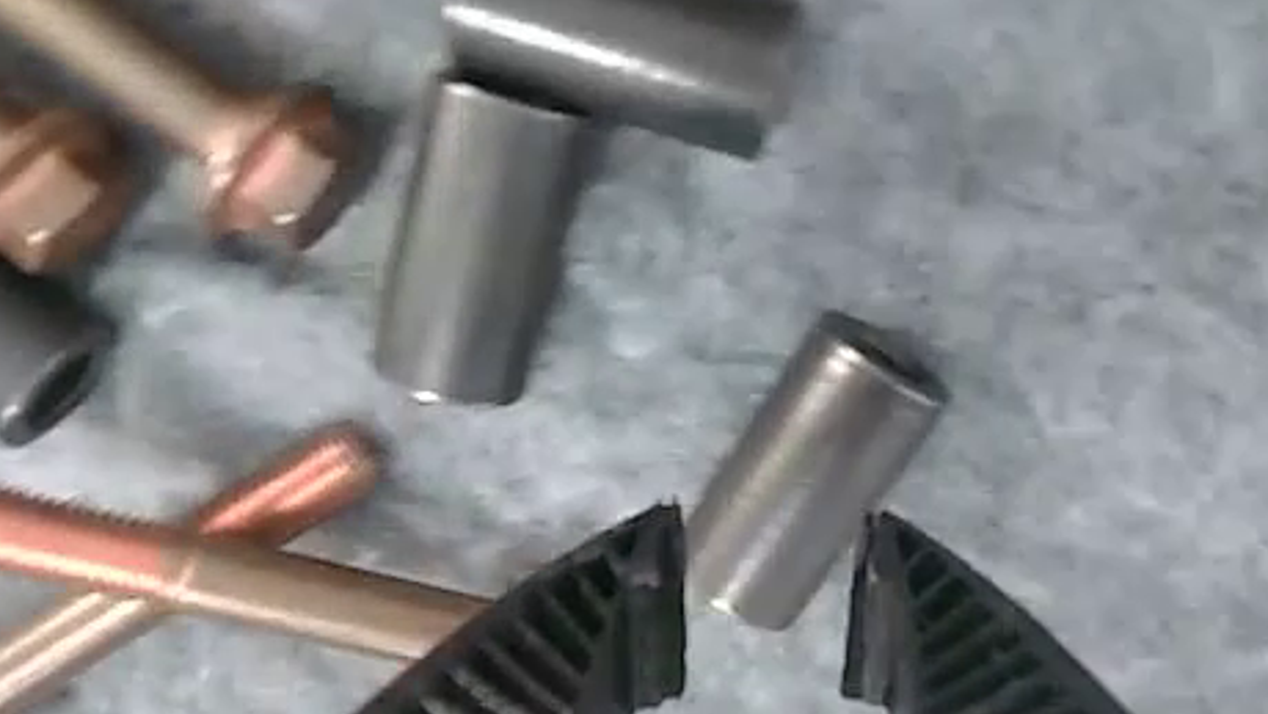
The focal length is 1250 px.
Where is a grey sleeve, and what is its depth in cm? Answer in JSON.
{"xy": [814, 472], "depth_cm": 14.7}
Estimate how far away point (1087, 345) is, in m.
0.148
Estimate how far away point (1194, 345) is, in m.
0.147
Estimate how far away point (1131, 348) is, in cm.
14.8
